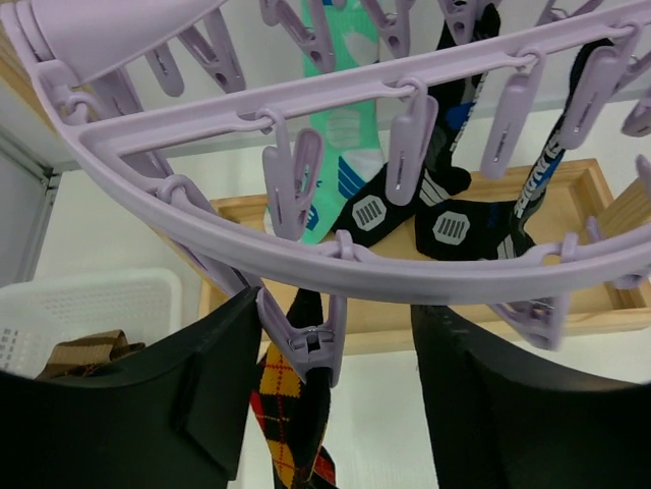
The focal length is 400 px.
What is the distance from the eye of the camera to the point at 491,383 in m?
0.067

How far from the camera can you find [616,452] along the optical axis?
0.041 metres

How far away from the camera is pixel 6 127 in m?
0.663

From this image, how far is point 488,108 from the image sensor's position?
2.263 ft

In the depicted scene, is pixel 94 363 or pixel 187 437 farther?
pixel 94 363

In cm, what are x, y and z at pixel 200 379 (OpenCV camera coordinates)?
(-2.8, 2.9, 8.5)

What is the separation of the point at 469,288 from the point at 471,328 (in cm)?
1.2

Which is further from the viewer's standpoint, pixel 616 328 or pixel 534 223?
pixel 534 223

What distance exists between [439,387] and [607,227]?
0.515 metres

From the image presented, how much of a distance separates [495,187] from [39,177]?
2.678 feet

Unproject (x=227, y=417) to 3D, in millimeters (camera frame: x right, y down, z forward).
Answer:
(-27, 45, 103)

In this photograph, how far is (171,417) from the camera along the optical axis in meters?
0.072

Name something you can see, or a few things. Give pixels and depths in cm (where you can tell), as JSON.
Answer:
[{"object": "round lavender plastic hanger", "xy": [427, 273]}, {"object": "teal-and-white sock", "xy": [346, 126], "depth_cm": 46.0}, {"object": "small lavender plastic clip", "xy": [306, 341]}]

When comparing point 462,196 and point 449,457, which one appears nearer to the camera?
point 449,457

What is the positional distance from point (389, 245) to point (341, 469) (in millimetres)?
301

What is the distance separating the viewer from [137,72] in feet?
1.925

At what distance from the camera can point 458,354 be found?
85 millimetres

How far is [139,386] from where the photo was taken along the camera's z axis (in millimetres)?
62
